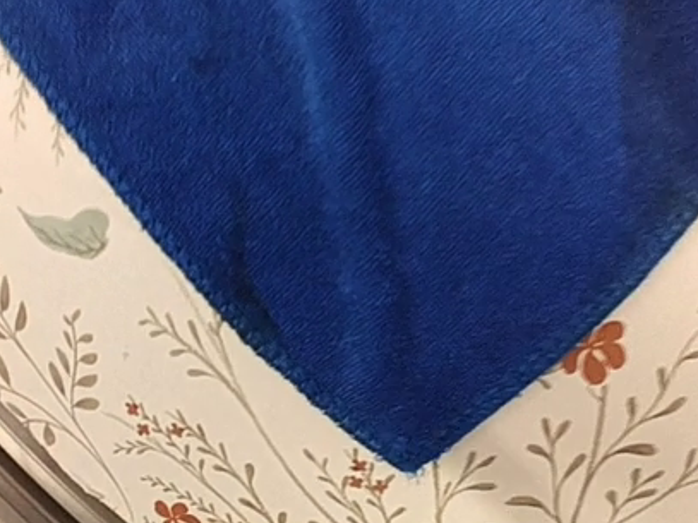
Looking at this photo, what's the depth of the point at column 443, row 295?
About 5.3 inches

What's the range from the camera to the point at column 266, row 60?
About 4.9 inches

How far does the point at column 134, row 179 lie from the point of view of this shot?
About 5.3 inches

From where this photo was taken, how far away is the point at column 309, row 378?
About 5.6 inches

